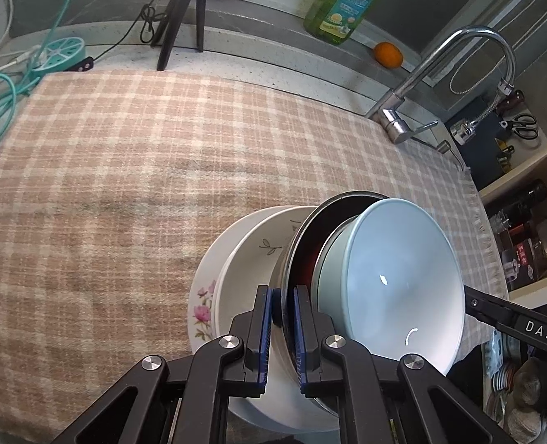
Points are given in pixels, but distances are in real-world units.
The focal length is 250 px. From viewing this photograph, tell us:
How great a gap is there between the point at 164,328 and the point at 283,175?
0.20 m

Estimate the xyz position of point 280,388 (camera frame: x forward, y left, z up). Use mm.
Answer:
(140, -4, -109)

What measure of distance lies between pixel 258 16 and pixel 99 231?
1.491ft

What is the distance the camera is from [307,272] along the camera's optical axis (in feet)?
0.41

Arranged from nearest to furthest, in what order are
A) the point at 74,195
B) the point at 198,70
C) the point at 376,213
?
the point at 376,213
the point at 74,195
the point at 198,70

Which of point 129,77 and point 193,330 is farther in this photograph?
point 129,77

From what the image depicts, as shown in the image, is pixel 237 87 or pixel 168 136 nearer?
pixel 168 136

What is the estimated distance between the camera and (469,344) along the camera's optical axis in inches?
12.28

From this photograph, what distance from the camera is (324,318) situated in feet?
0.31

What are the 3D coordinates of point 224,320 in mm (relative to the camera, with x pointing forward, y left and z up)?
(145, 30, -60)

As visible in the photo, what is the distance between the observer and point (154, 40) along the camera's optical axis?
13.21 inches

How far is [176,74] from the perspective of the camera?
0.29 m

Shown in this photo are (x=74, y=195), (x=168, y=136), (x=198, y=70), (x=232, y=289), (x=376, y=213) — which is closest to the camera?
(x=376, y=213)

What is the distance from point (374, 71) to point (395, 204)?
0.51 meters

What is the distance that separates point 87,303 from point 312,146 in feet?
1.00

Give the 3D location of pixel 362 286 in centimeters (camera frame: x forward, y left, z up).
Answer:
(12.8, -4.8, -3.4)

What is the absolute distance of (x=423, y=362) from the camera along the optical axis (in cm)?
6.2

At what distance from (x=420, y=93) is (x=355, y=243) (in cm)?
65.7

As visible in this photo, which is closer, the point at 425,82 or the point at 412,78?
the point at 412,78

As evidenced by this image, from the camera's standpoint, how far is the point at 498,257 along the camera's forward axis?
442mm

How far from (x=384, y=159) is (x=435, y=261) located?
0.28 meters

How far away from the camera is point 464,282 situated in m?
0.36

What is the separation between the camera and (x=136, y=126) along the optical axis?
9.21 inches
